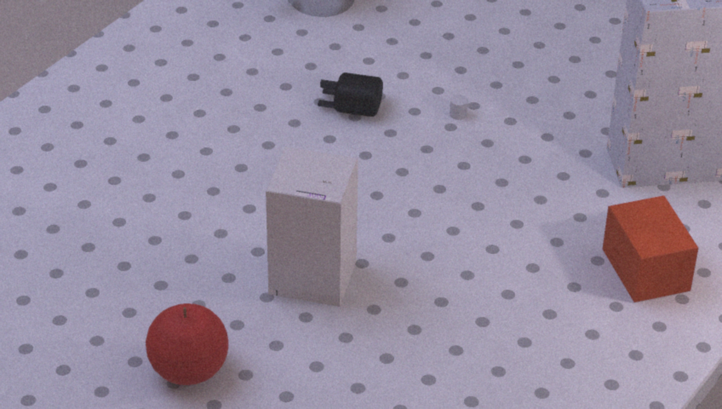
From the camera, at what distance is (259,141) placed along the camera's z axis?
183.6 cm

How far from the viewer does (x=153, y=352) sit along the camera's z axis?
5.072 feet

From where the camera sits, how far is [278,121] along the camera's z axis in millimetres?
1862

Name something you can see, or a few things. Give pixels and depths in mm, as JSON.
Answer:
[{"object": "plug", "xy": [353, 94], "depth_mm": 1849}, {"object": "box", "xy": [312, 226], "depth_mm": 1598}]

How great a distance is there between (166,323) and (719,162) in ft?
1.94

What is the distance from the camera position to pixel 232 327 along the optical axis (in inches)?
64.28

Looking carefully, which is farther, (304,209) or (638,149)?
(638,149)

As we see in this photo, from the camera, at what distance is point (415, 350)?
1614 millimetres

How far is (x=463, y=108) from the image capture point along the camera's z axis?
6.103 feet

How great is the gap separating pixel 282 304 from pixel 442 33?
461 mm

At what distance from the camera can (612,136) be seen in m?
1.81

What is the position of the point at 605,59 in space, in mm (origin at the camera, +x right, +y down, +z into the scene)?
(265, -157, 1953)

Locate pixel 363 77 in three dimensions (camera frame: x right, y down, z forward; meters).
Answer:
(0.003, -0.131, 1.864)

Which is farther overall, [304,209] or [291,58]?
[291,58]

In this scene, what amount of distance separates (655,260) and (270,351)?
1.174 feet

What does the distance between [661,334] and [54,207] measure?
59.4cm

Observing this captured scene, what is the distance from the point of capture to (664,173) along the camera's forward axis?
1.78 meters

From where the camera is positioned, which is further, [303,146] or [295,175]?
[303,146]
